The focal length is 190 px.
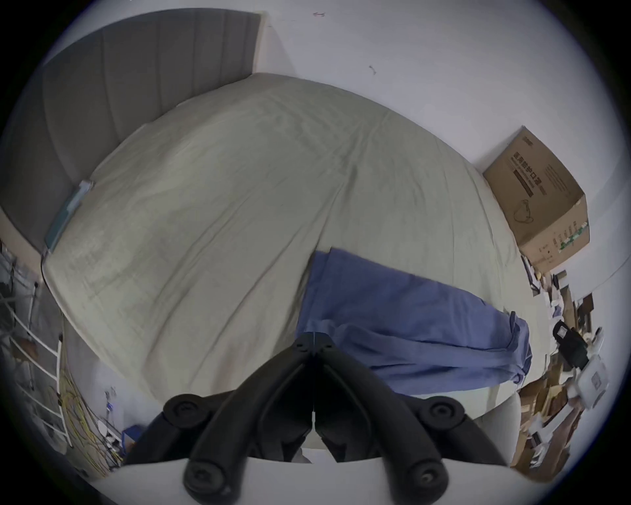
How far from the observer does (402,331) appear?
0.650ft

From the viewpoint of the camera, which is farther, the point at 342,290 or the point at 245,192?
the point at 245,192

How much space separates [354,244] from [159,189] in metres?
0.298

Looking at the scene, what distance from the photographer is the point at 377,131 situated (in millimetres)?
477

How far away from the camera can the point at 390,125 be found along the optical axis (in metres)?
0.557

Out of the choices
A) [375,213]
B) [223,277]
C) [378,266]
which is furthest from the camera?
[375,213]

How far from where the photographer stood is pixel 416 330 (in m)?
0.203

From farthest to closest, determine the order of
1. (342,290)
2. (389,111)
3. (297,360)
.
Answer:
(389,111)
(342,290)
(297,360)

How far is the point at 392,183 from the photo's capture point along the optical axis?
34.3cm

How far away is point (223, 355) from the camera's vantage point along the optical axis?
0.144 meters

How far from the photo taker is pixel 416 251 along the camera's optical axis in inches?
10.77

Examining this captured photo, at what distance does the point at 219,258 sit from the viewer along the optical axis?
18.8cm

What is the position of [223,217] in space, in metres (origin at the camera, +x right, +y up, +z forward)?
(-0.115, 0.044, 0.211)

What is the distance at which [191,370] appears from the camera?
0.418 feet

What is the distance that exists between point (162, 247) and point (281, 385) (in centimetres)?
20.8

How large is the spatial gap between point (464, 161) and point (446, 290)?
98.7cm

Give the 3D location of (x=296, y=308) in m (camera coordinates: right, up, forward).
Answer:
(-0.020, -0.057, 0.185)

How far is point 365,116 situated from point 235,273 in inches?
25.78

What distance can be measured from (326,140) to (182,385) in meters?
0.467

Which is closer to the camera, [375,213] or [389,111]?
[375,213]

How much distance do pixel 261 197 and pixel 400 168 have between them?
0.337 m

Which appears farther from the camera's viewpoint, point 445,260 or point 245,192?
point 445,260

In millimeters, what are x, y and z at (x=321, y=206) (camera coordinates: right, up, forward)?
(8, 66, 260)
